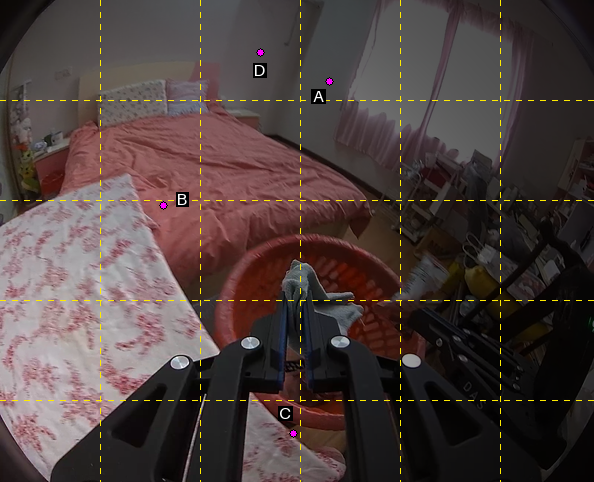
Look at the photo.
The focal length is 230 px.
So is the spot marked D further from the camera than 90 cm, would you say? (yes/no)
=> yes
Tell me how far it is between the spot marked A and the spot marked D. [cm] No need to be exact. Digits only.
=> 92
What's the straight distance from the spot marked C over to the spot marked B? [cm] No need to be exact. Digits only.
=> 97
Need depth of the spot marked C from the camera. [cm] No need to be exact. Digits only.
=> 65
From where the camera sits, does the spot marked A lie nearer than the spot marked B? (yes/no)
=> no
